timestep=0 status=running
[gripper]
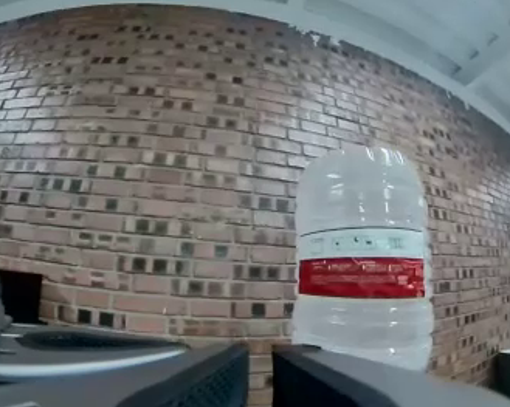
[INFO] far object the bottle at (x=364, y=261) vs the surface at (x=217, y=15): The surface at (x=217, y=15)
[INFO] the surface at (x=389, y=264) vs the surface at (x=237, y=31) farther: The surface at (x=237, y=31)
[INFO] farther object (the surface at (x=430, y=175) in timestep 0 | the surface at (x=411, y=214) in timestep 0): The surface at (x=430, y=175) in timestep 0
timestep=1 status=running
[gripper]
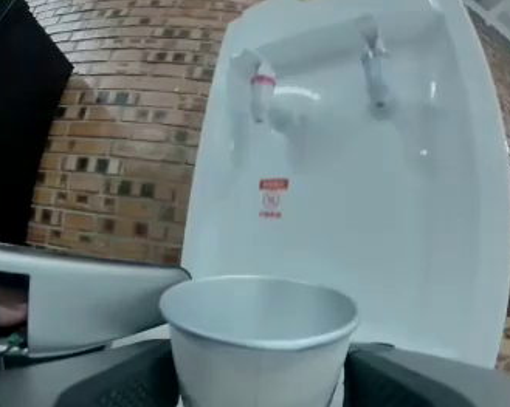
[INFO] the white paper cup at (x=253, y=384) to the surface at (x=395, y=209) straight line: 17.9 cm
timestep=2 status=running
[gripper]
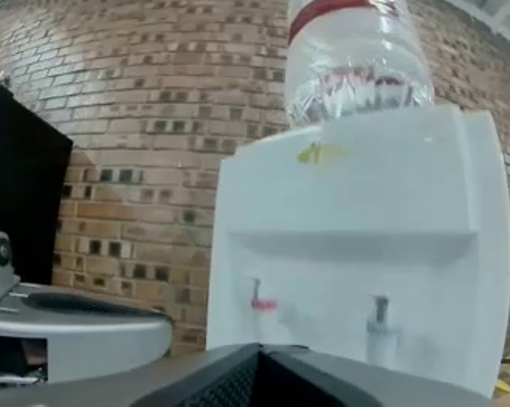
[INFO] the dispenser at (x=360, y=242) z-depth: 20.4 cm
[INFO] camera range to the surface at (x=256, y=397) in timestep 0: 60.7 cm
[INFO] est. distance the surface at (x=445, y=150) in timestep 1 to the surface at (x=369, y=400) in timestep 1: 19.1 cm
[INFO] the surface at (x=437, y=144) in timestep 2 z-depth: 15.8 cm
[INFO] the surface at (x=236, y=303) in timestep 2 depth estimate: 27.3 cm
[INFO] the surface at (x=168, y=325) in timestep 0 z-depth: 63.5 cm
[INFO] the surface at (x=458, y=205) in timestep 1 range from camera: 14.7 cm
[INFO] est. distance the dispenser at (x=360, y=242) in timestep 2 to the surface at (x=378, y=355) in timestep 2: 11.1 cm
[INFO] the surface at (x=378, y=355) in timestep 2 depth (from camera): 17.6 cm
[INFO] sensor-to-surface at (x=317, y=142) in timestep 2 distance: 22.7 cm
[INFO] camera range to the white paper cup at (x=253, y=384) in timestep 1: 5.0 cm
